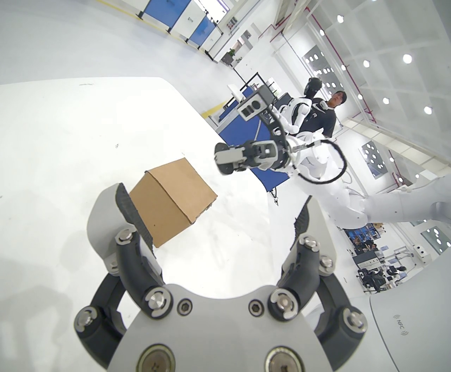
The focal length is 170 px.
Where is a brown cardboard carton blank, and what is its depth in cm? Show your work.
Position in the image: (171, 195)
Edges: (151, 170), (189, 225)
Span in pixels = sqrt((189 - 151)**2 + (225 - 170)**2) = 67 px
Real span ~ 7.9 cm
Distance = focal length * real span / span in pixels = 170 * 7.9 / 67 = 20.0 cm
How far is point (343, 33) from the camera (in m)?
4.898
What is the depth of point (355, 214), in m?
0.449
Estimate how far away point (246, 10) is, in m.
4.741
